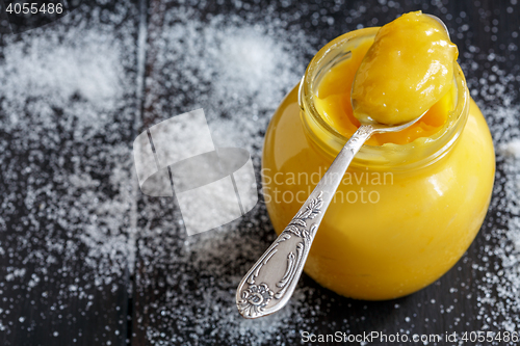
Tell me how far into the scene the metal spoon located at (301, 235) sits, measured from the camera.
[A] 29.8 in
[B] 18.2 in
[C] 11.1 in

C

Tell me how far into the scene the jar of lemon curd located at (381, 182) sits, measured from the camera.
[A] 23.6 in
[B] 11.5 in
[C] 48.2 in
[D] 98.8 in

B

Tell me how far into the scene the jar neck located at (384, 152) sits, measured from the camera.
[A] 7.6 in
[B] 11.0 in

B

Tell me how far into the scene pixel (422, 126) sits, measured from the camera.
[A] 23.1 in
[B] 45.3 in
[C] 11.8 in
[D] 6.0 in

C

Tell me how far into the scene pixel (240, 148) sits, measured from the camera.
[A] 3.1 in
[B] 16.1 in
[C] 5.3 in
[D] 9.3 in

B

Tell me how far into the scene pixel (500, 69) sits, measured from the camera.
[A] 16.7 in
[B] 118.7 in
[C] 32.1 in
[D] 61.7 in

A

